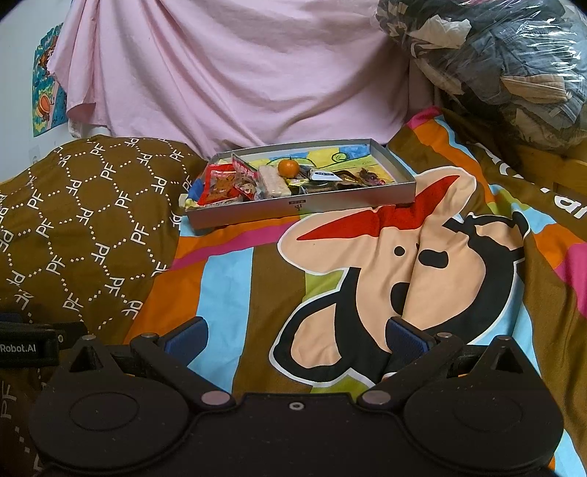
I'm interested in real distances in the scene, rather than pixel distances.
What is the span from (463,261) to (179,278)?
1.095ft

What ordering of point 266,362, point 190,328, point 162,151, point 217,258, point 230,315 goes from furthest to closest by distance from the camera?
point 162,151, point 217,258, point 230,315, point 266,362, point 190,328

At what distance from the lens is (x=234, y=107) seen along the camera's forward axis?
0.533 m

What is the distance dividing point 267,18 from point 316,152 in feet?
1.151

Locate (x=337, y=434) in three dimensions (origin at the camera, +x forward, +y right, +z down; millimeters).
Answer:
(45, 8, 36)

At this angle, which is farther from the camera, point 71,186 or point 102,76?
point 102,76

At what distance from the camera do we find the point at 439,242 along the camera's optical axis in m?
0.303

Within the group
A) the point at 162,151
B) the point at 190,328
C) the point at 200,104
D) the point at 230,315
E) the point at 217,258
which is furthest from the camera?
the point at 200,104

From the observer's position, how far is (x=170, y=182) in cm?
43.5

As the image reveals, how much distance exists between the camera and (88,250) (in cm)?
32.2

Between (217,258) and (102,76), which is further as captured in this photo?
(102,76)

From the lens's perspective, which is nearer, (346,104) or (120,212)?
(120,212)

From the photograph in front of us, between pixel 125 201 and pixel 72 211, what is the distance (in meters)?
0.097

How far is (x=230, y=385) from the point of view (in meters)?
0.204

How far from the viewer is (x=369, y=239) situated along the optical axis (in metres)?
0.346

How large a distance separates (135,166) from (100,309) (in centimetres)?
26.9

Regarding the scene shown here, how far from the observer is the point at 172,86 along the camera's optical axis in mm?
470

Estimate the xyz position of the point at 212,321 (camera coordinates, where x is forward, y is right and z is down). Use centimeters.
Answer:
(28.0, -9.1, 7.4)

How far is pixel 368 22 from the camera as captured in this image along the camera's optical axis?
1.547 feet

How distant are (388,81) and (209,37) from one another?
43.6 centimetres

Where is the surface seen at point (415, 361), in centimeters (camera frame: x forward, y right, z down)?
(7.1, 3.5, 3.2)

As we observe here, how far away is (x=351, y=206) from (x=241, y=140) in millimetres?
314

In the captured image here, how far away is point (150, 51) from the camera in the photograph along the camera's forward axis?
42.1 centimetres
